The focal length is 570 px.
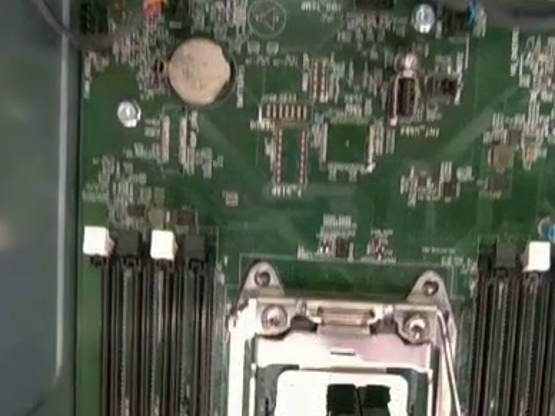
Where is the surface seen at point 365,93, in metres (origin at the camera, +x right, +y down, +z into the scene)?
(0.029, -0.037, 0.183)

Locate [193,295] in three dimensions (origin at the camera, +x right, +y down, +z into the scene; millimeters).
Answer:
(-27, 29, 192)

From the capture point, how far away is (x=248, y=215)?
0.190 metres

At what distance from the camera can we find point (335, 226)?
188mm

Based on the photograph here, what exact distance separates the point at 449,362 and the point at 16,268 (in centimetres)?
13.6

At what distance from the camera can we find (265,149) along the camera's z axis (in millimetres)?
187

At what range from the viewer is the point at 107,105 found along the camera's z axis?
0.190 metres

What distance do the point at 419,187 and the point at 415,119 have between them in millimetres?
23

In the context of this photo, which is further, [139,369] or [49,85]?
[139,369]

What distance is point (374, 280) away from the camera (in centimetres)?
18.8

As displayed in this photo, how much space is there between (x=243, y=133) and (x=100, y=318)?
0.078 m

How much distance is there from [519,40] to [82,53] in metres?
0.143

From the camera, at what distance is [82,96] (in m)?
0.191

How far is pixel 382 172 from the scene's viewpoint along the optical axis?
7.27 inches

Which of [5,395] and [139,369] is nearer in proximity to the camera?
[5,395]

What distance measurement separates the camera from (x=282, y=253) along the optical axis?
0.190m

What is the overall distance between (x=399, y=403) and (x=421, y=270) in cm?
4.4

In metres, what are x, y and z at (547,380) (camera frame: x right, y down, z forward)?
(0.090, 0.058, 0.184)

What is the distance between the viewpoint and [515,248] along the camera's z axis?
0.550ft

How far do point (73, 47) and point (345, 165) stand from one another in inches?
3.73
